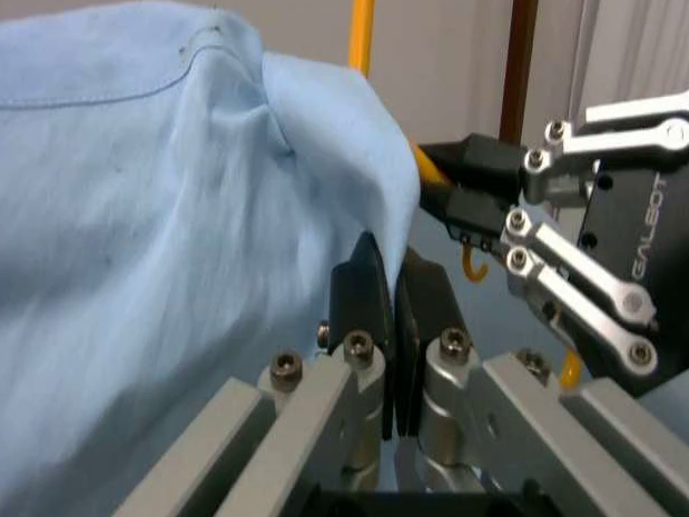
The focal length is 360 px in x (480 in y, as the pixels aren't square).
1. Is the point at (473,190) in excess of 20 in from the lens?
no
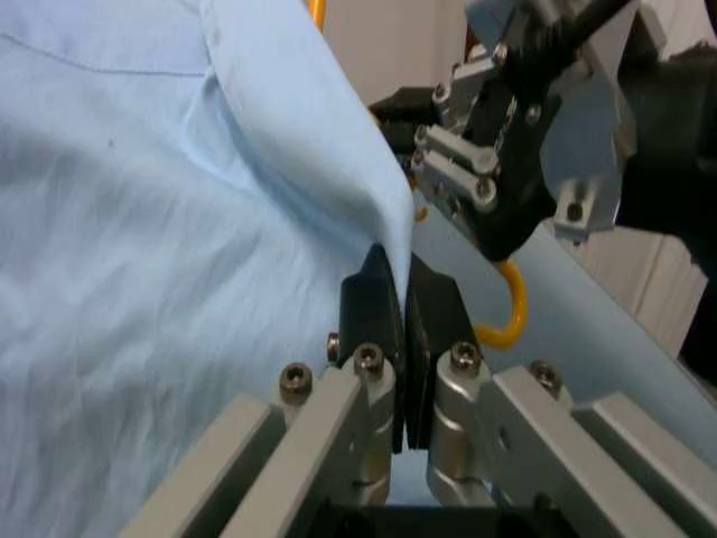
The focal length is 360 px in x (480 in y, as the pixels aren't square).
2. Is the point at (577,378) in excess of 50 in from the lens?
no
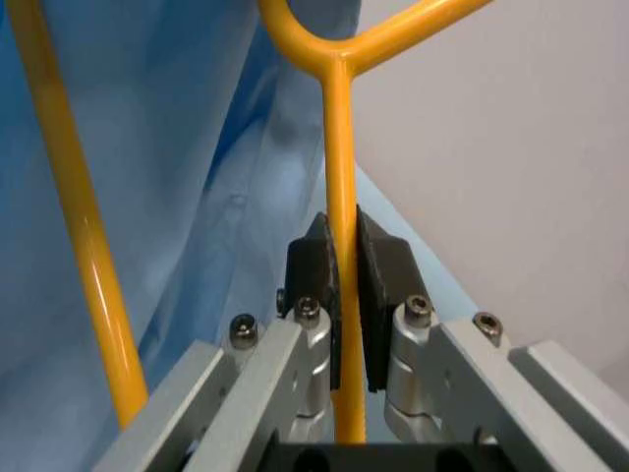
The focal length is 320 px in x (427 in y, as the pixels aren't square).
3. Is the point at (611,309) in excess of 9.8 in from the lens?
yes
